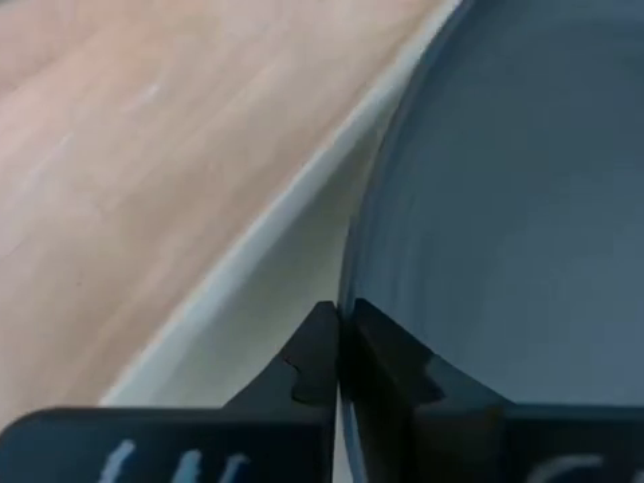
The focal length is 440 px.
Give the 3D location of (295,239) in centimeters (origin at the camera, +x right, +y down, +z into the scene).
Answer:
(-1.0, -0.1, 16.8)

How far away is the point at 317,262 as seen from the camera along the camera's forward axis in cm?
17.1

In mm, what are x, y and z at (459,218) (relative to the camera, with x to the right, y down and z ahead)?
(39, -7, 127)

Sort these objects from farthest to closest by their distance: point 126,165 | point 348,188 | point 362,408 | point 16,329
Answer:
1. point 348,188
2. point 126,165
3. point 16,329
4. point 362,408

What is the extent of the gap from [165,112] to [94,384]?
3.75 inches

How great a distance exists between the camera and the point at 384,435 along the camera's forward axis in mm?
69

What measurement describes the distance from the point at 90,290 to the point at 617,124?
0.592 feet

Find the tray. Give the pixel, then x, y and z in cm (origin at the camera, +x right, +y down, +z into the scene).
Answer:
(264, 269), at (-2.1, 1.0, 16.0)

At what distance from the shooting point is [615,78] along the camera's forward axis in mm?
146

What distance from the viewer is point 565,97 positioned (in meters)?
0.139

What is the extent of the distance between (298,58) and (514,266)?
12.0cm

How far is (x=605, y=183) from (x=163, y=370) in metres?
0.157

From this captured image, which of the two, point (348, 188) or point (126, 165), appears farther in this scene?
point (348, 188)

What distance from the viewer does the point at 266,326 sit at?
15.7cm

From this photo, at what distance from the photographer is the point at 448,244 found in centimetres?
12.7

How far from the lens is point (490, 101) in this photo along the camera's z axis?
0.417 ft

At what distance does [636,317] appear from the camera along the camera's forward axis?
0.159 m
